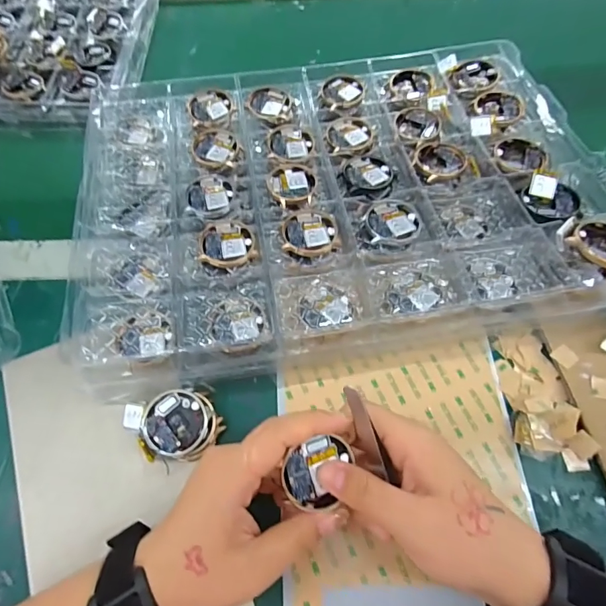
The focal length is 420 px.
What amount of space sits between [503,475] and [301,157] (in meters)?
0.301

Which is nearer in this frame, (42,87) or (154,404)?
(154,404)

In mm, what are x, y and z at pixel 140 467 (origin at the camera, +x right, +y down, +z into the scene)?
(-122, 121, 310)

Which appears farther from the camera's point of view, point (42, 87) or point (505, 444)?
point (42, 87)

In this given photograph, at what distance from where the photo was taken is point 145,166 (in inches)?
15.07

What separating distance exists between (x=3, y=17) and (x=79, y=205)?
38.0 centimetres

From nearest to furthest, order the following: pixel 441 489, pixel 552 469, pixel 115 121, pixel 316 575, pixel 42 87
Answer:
pixel 441 489
pixel 316 575
pixel 552 469
pixel 115 121
pixel 42 87

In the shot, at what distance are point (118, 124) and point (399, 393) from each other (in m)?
0.366

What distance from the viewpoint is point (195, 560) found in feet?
0.718

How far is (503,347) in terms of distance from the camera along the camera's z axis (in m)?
0.351

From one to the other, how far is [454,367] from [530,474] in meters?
0.085

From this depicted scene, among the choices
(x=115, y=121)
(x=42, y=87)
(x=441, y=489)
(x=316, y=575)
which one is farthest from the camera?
(x=42, y=87)

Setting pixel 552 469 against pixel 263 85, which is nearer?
pixel 552 469

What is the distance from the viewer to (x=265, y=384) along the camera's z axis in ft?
1.094

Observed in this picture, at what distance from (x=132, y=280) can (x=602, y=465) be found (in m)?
0.365

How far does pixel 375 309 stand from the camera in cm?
31.2

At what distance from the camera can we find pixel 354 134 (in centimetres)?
40.5

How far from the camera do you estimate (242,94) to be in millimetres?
415

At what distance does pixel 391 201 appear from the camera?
36.2 cm

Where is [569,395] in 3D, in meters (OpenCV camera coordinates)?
(0.194, 0.066, 0.333)

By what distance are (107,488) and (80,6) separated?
0.567 m

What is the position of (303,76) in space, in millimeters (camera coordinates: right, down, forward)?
(-2, -236, 426)

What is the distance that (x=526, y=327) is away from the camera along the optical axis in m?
0.358
